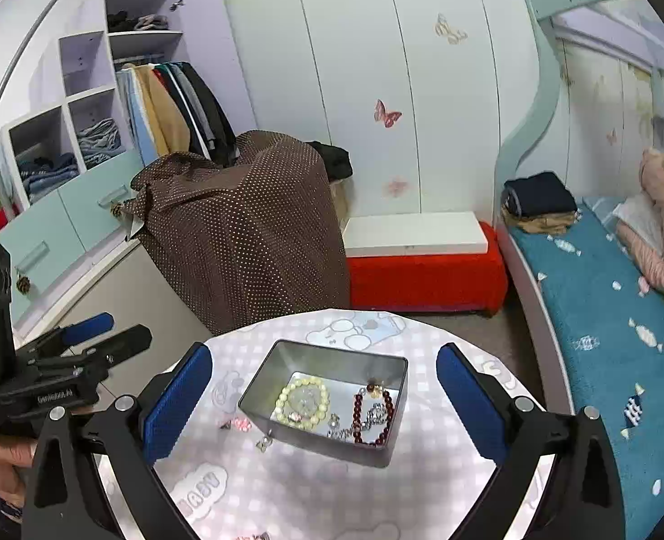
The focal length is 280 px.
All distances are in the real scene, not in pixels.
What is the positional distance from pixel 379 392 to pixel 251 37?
1448mm

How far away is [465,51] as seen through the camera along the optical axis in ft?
2.630

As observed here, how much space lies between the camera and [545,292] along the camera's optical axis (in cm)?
68.4

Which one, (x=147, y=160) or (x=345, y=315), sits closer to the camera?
(x=345, y=315)

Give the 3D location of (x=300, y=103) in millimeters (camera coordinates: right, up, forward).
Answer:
(-138, 762, 1117)

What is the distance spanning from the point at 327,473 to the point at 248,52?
4.902 feet

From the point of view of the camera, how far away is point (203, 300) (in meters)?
0.921

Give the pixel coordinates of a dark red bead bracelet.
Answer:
(371, 418)

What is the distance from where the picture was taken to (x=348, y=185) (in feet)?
4.338

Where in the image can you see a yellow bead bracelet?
(302, 402)

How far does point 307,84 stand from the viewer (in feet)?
3.461

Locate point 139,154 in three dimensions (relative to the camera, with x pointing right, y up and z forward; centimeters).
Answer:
(-71.7, 43.3, 79.7)

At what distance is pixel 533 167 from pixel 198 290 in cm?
151.9

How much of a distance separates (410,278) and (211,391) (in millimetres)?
941

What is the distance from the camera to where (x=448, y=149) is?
1.093 m

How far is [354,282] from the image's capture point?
3.941ft

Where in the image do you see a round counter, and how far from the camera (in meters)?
(306, 493), 0.205 meters

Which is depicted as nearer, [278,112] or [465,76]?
[465,76]

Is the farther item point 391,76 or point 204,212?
point 391,76

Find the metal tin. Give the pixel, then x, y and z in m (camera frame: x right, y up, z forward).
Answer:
[324,398], at (-0.008, -0.145, 0.293)

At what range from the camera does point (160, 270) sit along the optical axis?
0.853 m
